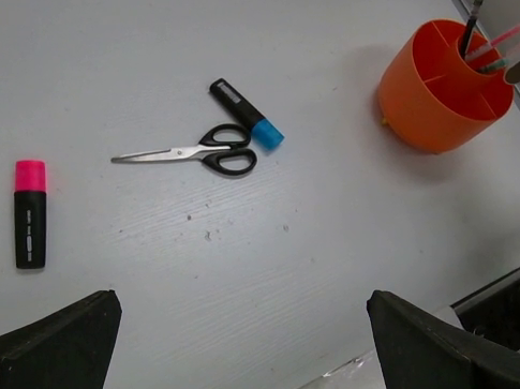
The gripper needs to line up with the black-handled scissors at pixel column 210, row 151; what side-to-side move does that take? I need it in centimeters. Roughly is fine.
5 cm left
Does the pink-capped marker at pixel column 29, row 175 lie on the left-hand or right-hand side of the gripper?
Left
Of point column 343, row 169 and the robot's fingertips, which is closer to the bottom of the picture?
The robot's fingertips
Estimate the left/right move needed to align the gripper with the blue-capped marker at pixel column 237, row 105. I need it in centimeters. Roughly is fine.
2 cm left
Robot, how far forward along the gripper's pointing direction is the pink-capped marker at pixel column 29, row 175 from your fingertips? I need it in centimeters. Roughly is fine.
22 cm
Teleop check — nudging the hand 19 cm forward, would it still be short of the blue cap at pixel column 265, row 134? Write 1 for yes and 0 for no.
1
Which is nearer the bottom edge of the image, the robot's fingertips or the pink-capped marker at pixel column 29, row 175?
The robot's fingertips
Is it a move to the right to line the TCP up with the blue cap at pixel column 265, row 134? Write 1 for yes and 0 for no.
1
